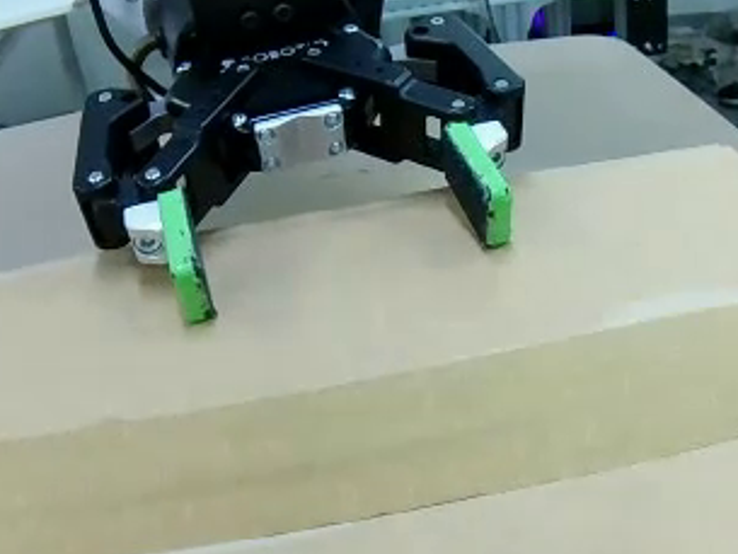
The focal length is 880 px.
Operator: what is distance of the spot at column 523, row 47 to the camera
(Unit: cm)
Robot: 74.0cm
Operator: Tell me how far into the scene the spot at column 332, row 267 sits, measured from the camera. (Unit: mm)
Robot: 264mm
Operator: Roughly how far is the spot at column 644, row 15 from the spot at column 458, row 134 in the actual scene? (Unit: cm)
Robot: 149.5cm
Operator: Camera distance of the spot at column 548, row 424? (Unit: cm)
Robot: 19.7cm
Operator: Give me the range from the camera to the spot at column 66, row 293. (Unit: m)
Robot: 0.272m
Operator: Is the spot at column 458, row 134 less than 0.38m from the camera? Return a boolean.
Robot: True
